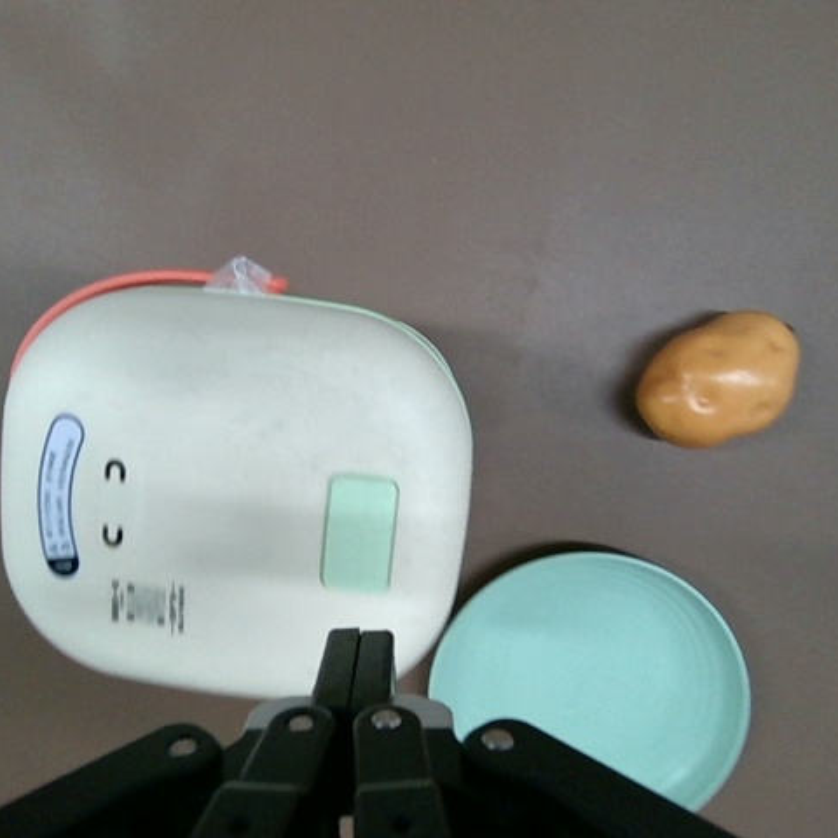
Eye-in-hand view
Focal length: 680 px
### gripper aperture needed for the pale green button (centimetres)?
2.6

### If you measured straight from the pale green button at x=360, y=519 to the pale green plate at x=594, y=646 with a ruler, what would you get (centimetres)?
25.7

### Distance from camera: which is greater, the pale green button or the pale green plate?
pale green plate

